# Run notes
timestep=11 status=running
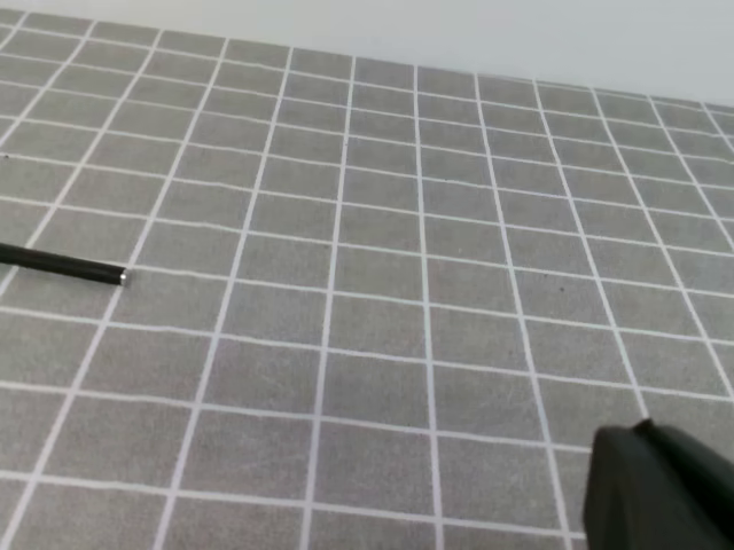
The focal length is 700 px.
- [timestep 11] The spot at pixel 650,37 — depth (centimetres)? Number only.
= 57.3
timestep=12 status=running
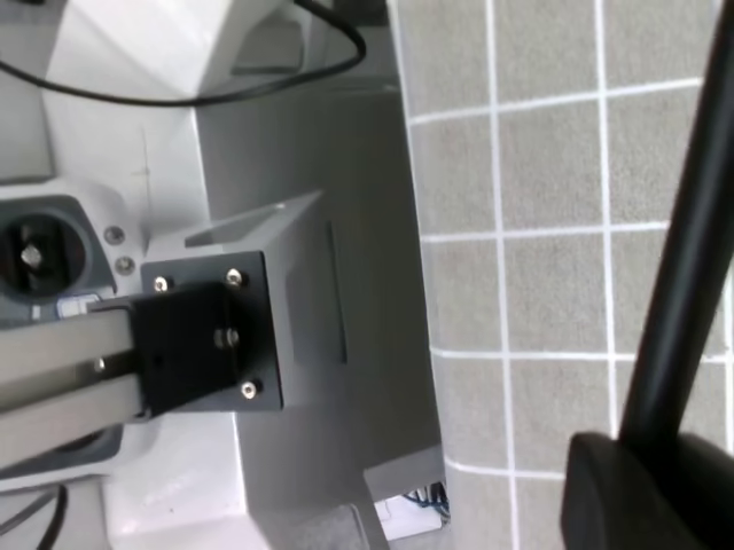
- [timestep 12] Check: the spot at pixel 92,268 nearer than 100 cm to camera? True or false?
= True.
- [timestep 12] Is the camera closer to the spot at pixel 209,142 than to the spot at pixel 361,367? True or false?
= True.
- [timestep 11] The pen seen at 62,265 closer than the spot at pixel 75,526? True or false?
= False.
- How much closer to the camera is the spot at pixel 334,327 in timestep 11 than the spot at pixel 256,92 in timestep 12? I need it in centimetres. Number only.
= 12.6
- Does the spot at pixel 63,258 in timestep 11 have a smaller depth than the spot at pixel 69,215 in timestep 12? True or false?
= True.
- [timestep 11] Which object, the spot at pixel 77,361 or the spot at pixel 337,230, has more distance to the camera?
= spot at pixel 337,230
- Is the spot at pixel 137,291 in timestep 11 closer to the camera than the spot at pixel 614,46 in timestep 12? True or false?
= False.
